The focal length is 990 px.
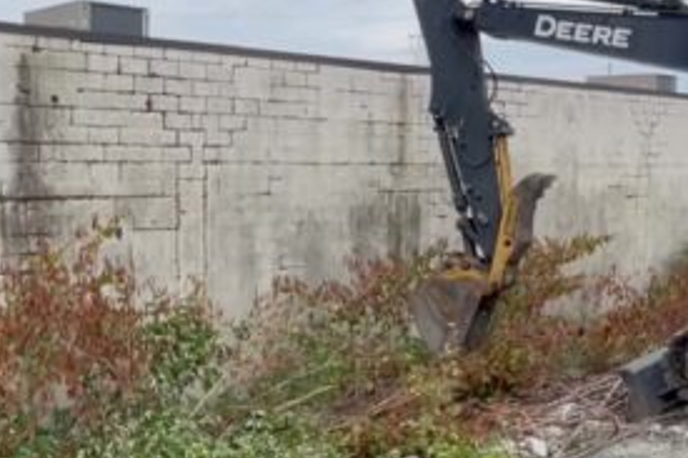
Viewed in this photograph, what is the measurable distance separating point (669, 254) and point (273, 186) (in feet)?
19.7

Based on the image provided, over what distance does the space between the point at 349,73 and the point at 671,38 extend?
2632 millimetres

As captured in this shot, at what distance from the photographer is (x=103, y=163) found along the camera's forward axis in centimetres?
664

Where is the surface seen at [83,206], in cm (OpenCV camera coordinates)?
(-165, -14, 653)

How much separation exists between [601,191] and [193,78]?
533cm

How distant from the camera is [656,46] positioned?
22.4ft

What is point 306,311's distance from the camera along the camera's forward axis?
732cm

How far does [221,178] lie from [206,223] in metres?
0.36

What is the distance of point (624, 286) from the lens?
993 centimetres

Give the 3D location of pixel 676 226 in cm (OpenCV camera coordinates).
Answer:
(404, -4, 1170)

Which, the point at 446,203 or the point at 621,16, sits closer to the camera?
the point at 621,16

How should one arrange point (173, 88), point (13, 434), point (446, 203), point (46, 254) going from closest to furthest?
point (13, 434)
point (46, 254)
point (173, 88)
point (446, 203)

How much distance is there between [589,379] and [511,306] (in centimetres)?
85

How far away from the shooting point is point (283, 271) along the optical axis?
766 cm

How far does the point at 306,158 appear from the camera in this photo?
786 centimetres

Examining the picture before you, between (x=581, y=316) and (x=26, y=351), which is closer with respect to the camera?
(x=26, y=351)

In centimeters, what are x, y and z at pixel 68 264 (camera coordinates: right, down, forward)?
(-170, 22, 633)

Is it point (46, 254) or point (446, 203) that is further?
point (446, 203)

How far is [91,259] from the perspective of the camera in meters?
5.46

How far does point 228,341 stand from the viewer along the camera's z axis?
7.04m

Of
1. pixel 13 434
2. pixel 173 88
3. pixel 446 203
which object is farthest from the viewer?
pixel 446 203

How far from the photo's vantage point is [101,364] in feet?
16.2

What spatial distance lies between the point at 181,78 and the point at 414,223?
2.60m
